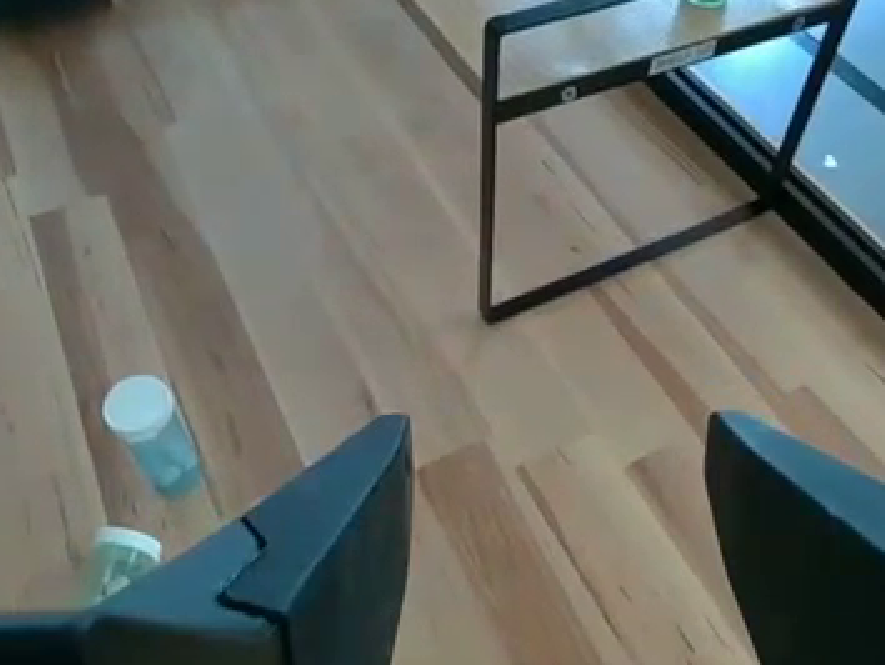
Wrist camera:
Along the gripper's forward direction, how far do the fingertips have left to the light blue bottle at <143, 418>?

19.3 centimeters.

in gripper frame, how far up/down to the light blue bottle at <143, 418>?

Down 10.1 centimeters.

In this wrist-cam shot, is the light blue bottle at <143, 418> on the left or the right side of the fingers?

Left.

